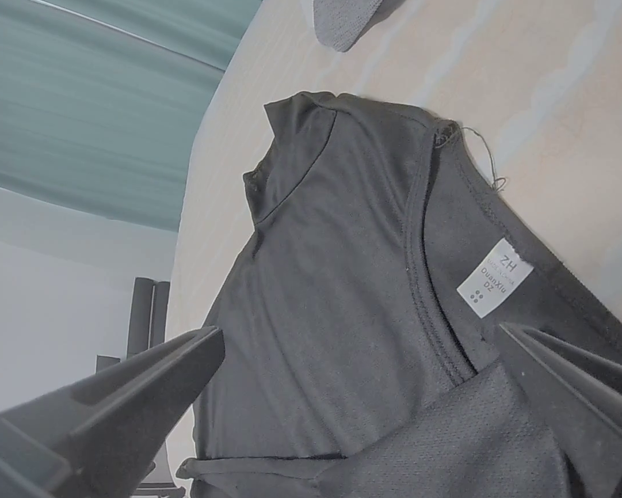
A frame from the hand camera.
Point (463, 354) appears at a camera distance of 12.6 centimetres.
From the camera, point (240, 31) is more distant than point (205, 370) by 111.7 centimetres.
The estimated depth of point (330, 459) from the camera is 18.5 centimetres.
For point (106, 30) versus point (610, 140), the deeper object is point (106, 30).
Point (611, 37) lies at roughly 6.8 centimetres from the camera.
